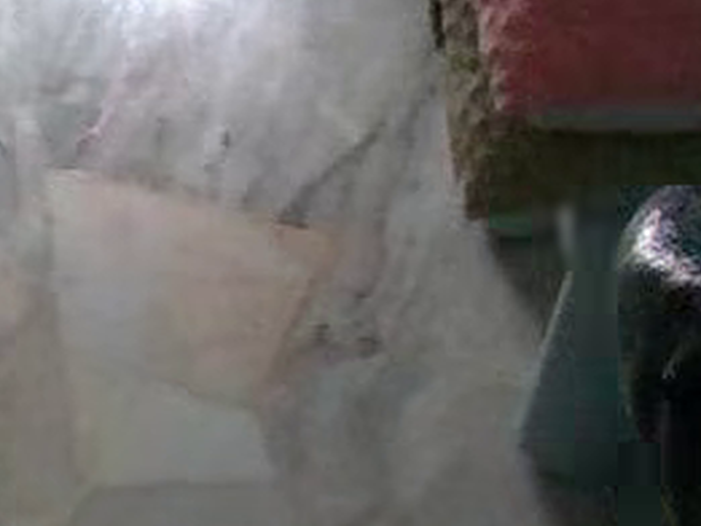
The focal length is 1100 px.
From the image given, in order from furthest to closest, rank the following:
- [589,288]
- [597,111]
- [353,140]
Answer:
[353,140] → [589,288] → [597,111]

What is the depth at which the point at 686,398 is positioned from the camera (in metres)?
0.09

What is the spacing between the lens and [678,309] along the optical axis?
9.3 cm

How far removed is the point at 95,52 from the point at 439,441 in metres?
0.64

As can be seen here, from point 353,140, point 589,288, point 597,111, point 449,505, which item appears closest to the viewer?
point 597,111

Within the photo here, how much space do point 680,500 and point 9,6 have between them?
1.38 m

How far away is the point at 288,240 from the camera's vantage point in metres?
1.08

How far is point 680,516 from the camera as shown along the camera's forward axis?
0.10m

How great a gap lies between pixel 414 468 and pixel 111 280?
1.154ft

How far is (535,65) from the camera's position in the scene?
2.039 ft

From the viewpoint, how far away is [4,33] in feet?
4.32

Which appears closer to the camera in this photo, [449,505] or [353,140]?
[449,505]

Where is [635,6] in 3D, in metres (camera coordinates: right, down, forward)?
(0.155, -0.141, 0.628)

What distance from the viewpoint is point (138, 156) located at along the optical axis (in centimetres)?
116.9

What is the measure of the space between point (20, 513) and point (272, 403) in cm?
23.8

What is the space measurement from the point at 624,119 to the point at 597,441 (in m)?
0.34

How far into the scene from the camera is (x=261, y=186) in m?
1.13

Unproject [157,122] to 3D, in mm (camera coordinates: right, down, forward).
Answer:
(-213, -155, 1198)

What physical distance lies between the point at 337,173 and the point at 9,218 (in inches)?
13.67

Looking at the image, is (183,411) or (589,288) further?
(183,411)

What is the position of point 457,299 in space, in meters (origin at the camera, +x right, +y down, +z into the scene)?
(0.095, 0.033, 1.023)

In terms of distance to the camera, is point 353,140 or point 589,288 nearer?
point 589,288

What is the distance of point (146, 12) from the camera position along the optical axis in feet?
4.32
